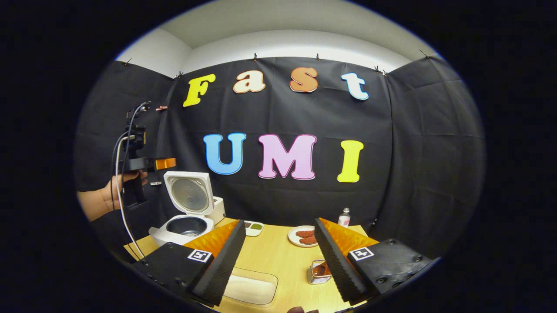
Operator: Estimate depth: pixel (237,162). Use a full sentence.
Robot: From where the picture was taken, pixel (237,162) is about 90.5cm away.
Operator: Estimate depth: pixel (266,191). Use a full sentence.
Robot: From where the picture was taken, pixel (266,191) is about 89.1cm away.
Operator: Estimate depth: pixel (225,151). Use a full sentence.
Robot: From where the picture was taken, pixel (225,151) is about 90.2cm away.
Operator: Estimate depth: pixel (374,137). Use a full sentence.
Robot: From where the picture was taken, pixel (374,137) is about 78.8cm away.
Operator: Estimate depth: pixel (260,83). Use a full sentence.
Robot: From where the picture was taken, pixel (260,83) is about 85.1cm away.
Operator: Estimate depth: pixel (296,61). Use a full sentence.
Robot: From where the picture was taken, pixel (296,61) is about 81.2cm away.
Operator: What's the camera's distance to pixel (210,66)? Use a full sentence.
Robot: Pixel (210,66) is at a depth of 84.1cm.
